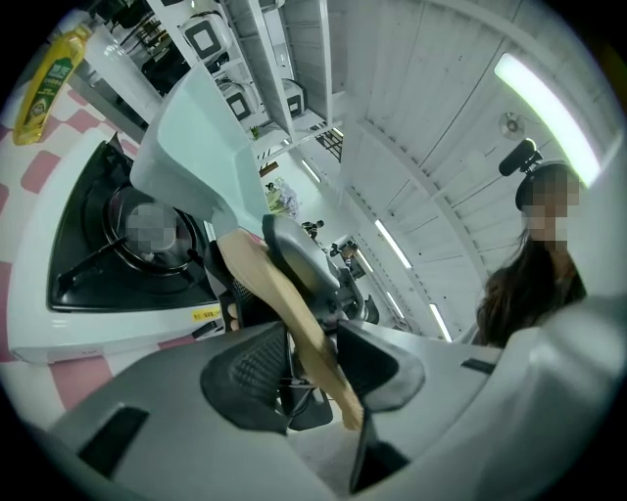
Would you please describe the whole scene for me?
A gripper holds a wooden utensil near a pale container and a portable stove, which sits on a pink and white checked surface with a yellow bottle nearby. A person with long dark hair is on the right, with the face blurred out. Behind them is a large indoor space with a white ceiling and long strip lights.
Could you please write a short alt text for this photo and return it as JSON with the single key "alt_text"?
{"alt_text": "Fisheye view of a gripper holding a wooden utensil beside a portable stove on a checked tablecloth"}
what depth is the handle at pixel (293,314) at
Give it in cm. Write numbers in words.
Nine centimetres.
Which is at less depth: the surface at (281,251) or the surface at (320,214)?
The surface at (281,251).
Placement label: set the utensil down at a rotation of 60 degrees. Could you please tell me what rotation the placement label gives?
60 degrees.
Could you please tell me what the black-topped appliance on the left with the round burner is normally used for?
Heating or cooking food.
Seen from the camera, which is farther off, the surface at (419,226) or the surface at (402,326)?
The surface at (402,326).
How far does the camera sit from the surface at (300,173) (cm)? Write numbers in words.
Four hundred forty-eight centimetres.
